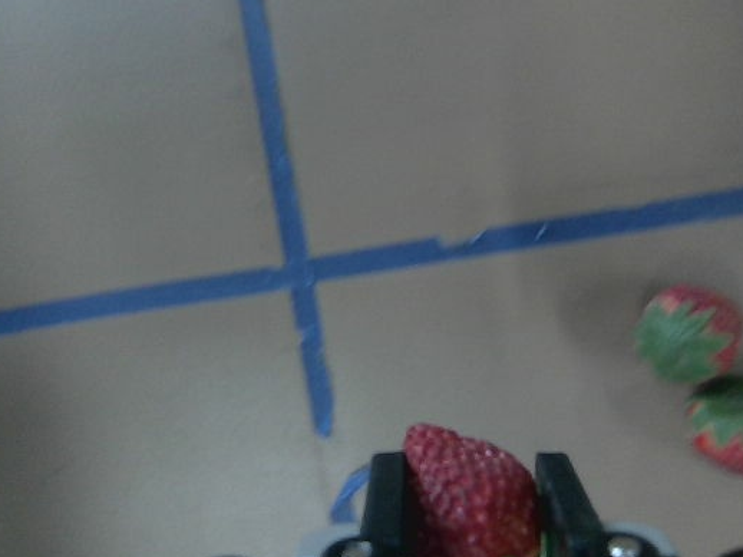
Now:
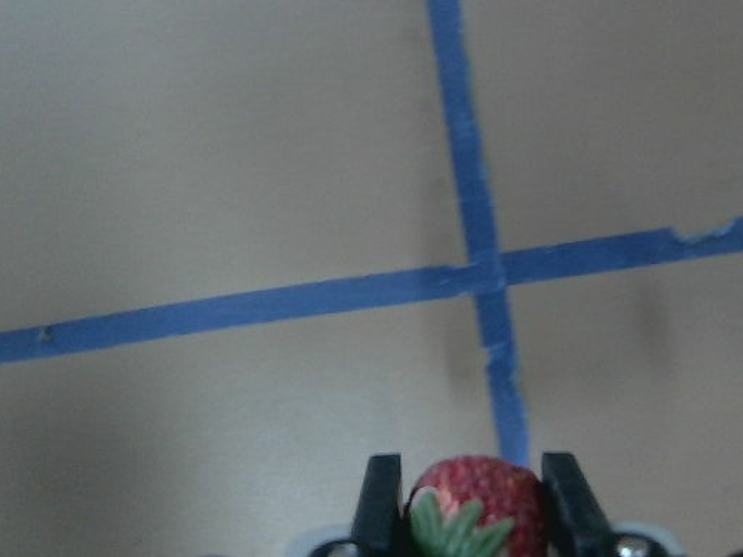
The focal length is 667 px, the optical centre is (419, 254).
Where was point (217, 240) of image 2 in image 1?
[96, 250]
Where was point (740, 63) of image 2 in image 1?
[486, 109]
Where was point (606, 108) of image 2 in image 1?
[386, 145]
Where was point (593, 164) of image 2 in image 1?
[377, 188]
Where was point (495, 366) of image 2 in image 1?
[306, 344]
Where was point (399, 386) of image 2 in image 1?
[235, 361]
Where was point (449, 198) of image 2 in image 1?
[270, 216]
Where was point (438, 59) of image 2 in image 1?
[259, 108]
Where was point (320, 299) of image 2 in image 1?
[174, 294]
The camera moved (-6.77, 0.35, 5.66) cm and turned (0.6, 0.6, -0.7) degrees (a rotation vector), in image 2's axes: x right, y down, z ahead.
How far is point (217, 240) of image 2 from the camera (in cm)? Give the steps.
In image 1: (96, 250)
Lens distortion: small
With the camera's turn undone = (96, 250) rotated by (-0.6, -0.6, 0.7) degrees = (87, 253)
Disparity in x = 87 − 217 = -130 px
Pixels from centre = 87 − 419 = -332 px
Depth = (focal length × move right − pixels from centre × move ahead) / disparity = (667 × (-6.77) − (-332) × 5.66) / (-130) = (-4515.59 − (-1879.12)) / (-130) = -2636.47 / (-130) = 20.3 cm
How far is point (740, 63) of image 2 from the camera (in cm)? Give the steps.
In image 1: (486, 109)
Lens distortion: small
With the camera's turn undone = (486, 109) rotated by (-0.6, -0.6, 0.7) degrees = (481, 117)
Disparity in x = 481 − 740 = -259 px
Pixels from centre = 481 − 419 = 62 px
Depth = (focal length × move right − pixels from centre × move ahead) / disparity = (667 × (-6.77) − 62 × 5.66) / (-259) = (-4515.59 − 350.92) / (-259) = -4866.51 / (-259) = 18.8 cm
